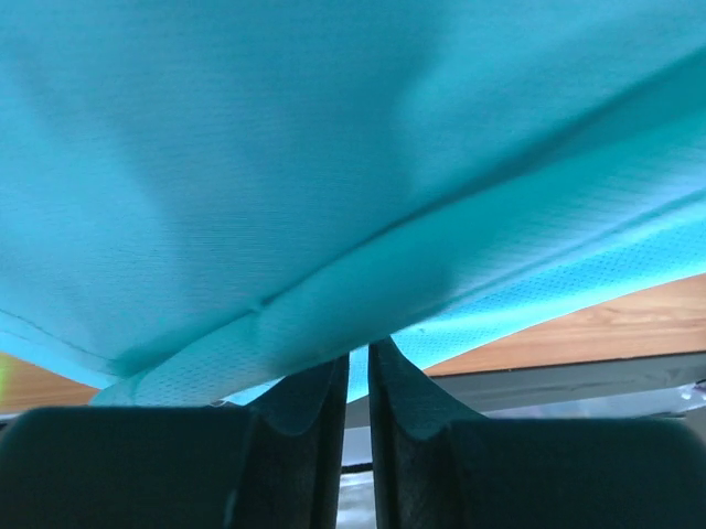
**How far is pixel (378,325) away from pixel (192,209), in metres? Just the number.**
0.060

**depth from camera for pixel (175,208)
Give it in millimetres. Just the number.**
96

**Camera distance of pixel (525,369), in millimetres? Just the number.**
266

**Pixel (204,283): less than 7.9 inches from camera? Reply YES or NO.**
YES

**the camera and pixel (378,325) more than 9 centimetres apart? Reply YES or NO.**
YES

